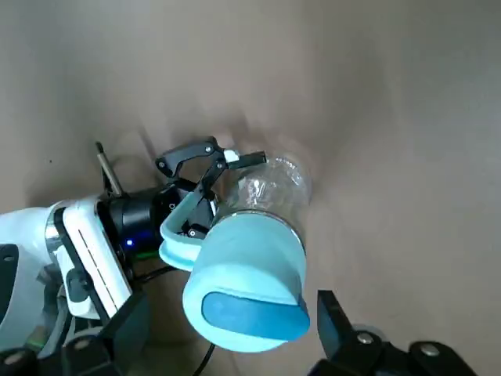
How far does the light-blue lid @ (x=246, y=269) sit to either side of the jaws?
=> right 0.7 cm
